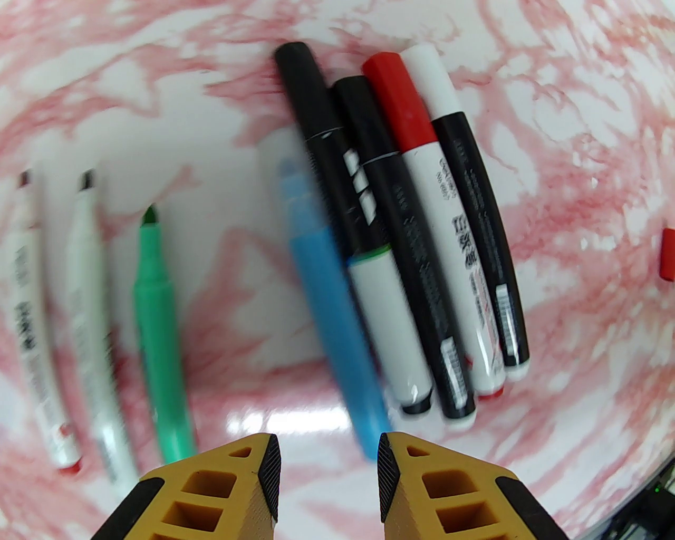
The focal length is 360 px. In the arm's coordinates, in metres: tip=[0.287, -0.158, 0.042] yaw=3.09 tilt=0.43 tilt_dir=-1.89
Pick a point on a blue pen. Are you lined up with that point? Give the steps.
Blue pen: pixel (332, 295)
Spot straight below the gripper: (295, 386)
Offset right in the image ≈ 0.011 m
Offset up in the image ≈ 0.037 m
Image right, in the arm's axes = (cos(yaw), sin(yaw)) = (cos(3.09), sin(3.09)) = (-0.999, 0.052)
Image up, in the arm's axes = (-sin(yaw), cos(yaw)) = (-0.052, -0.999)
Move = offset right × image right + offset up × image up = 0.011 × (-0.999, 0.052) + 0.037 × (-0.052, -0.999) = (-0.013, -0.036) m
New position = tip + move = (0.287, -0.158) + (-0.013, -0.036) = (0.274, -0.194) m
Length of the move = √((-0.013)² + (-0.036)²) = 0.038 m
Lined up (within 0.02 m)? 0.038 ≥ 0.02, so no
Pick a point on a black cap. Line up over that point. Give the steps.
Black cap: pixel (300, 89)
Spot straight below the gripper: (295, 386)
Offset right in the image ≈ 0.000 m
Offset up in the image ≈ 0.106 m
Image right, in the arm's axes = (cos(yaw), sin(yaw)) = (cos(3.09), sin(3.09)) = (-0.999, 0.052)
Image up, in the arm's axes = (-sin(yaw), cos(yaw)) = (-0.052, -0.999)
Move = offset right × image right + offset up × image up = 0.000 × (-0.999, 0.052) + 0.106 × (-0.052, -0.999) = (-0.006, -0.106) m
New position = tip + move = (0.287, -0.158) + (-0.006, -0.106) = (0.281, -0.264) m
Length of the move = √((-0.006)² + (-0.106)²) = 0.106 m
Already lined up (within 0.02 m)? 0.106 ≥ 0.02, so no
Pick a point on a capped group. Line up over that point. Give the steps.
Capped group: pixel (422, 238)
Spot straight below the gripper: (295, 386)
Offset right in the image ≈ 0.041 m
Offset up in the image ≈ 0.056 m
Image right, in the arm's axes = (cos(yaw), sin(yaw)) = (cos(3.09), sin(3.09)) = (-0.999, 0.052)
Image up, in the arm's axes = (-sin(yaw), cos(yaw)) = (-0.052, -0.999)
Move = offset right × image right + offset up × image up = 0.041 × (-0.999, 0.052) + 0.056 × (-0.052, -0.999) = (-0.044, -0.054) m
New position = tip + move = (0.287, -0.158) + (-0.044, -0.054) = (0.243, -0.212) m
Length of the move = √((-0.044)² + (-0.054)²) = 0.070 m
Already lined up (within 0.02 m)? 0.070 ≥ 0.02, so no
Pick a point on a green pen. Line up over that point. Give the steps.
Green pen: pixel (157, 338)
Spot straight below the gripper: (295, 386)
Offset right in the image ≈ -0.048 m
Offset up in the image ≈ 0.023 m
Image right, in the arm's axes = (cos(yaw), sin(yaw)) = (cos(3.09), sin(3.09)) = (-0.999, 0.052)
Image up, in the arm's axes = (-sin(yaw), cos(yaw)) = (-0.052, -0.999)
Move = offset right × image right + offset up × image up = -0.048 × (-0.999, 0.052) + 0.023 × (-0.052, -0.999) = (0.047, -0.025) m
New position = tip + move = (0.287, -0.158) + (0.047, -0.025) = (0.334, -0.183) m
Length of the move = √(0.047² + (-0.025)²) = 0.053 m
Already lined up (within 0.02 m)? 0.053 ≥ 0.02, so no
